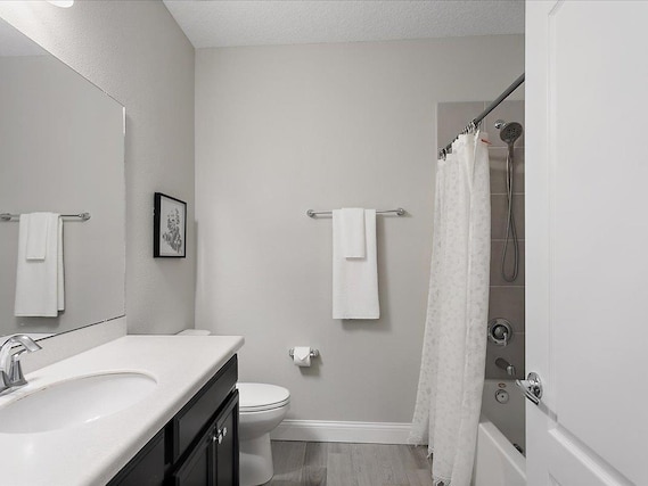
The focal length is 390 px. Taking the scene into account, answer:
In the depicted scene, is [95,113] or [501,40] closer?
[95,113]

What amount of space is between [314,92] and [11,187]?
188 cm

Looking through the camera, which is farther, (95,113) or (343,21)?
(343,21)

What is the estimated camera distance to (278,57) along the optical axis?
100 inches

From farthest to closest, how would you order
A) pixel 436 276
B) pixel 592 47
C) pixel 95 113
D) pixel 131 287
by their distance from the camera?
pixel 436 276
pixel 131 287
pixel 95 113
pixel 592 47

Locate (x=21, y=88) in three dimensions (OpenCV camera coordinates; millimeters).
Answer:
(-918, -469, 1135)

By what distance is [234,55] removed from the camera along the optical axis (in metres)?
2.56

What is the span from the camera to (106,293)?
1528 millimetres

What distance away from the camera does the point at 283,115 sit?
2.55 metres

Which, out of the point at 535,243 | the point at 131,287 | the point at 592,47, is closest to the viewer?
the point at 592,47

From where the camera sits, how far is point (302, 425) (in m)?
2.51

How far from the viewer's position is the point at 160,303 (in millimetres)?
2038

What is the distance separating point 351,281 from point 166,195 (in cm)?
121

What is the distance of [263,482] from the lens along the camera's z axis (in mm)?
2001

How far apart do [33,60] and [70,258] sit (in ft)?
2.11

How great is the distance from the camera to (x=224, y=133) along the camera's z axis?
2563mm

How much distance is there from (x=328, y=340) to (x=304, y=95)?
1624mm

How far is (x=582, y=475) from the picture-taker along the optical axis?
0.85m

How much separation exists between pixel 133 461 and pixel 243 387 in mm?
1442

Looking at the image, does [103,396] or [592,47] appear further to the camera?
[103,396]

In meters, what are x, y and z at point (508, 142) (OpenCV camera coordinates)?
(1.12, -0.61, 2.39)

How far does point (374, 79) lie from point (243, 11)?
0.89 metres

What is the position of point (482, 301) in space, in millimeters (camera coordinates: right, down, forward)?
(698, 257, 1736)
